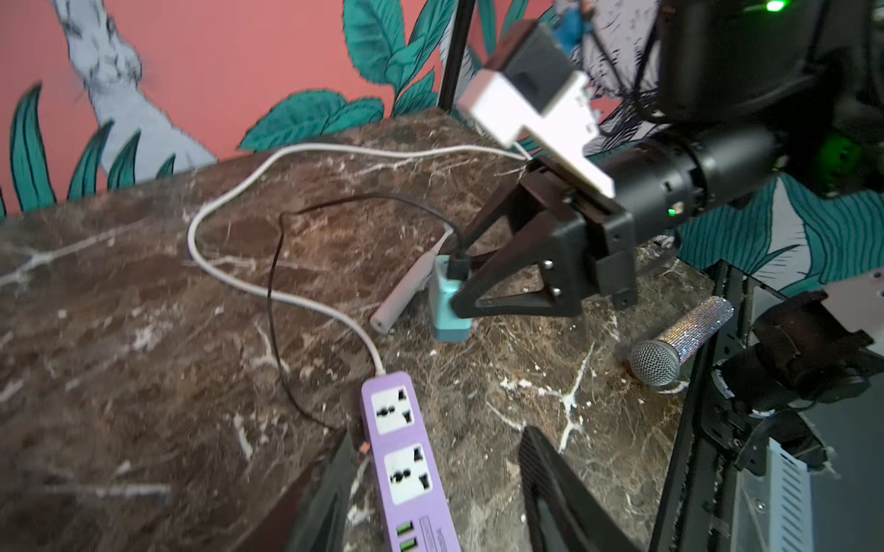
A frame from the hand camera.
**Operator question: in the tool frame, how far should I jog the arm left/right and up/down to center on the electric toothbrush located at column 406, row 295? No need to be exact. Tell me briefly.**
It's 0.03 metres left and 0.11 metres down.

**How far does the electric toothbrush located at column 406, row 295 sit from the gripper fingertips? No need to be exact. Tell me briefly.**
0.29 metres from the fingertips.

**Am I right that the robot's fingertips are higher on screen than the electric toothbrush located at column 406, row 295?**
No.

